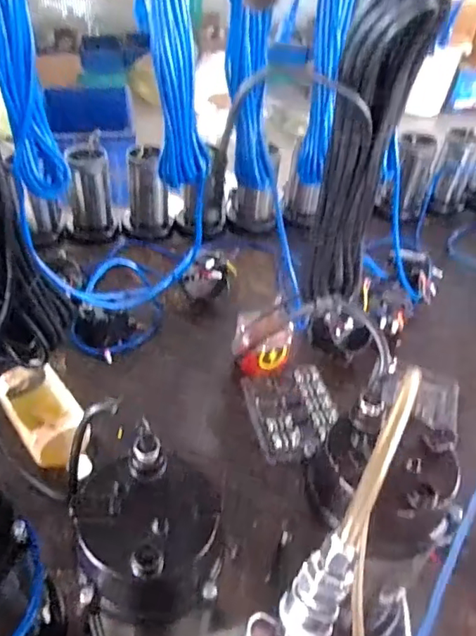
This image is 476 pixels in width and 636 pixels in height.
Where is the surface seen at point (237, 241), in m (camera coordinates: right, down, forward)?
(-0.005, -0.189, 1.341)

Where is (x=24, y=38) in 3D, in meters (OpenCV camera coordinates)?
(-0.266, -0.348, 0.652)

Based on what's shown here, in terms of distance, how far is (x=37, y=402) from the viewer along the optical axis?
869 millimetres

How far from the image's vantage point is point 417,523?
18.45 inches

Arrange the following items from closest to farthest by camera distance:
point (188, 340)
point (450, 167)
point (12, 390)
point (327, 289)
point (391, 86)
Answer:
point (391, 86), point (327, 289), point (12, 390), point (188, 340), point (450, 167)

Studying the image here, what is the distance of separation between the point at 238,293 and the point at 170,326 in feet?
0.540

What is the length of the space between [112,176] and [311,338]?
22.01 inches

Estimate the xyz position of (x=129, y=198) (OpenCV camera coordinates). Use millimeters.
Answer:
(-251, -271, 1208)

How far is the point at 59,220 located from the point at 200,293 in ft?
1.305

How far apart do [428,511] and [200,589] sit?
0.635 feet

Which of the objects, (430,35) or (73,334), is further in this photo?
(73,334)

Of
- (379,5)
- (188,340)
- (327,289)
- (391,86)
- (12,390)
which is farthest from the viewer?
(188,340)

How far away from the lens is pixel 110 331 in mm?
1012

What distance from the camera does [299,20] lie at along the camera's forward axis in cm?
88.7

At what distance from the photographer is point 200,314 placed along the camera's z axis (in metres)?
1.106

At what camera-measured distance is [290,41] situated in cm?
90.7

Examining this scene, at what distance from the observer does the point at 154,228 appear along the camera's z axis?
1.261m

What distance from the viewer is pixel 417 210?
1368mm

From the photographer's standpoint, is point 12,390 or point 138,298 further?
point 138,298

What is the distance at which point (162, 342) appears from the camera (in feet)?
3.598

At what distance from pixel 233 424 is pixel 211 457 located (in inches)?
3.08

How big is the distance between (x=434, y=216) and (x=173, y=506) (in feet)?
3.769

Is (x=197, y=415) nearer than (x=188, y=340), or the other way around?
(x=197, y=415)
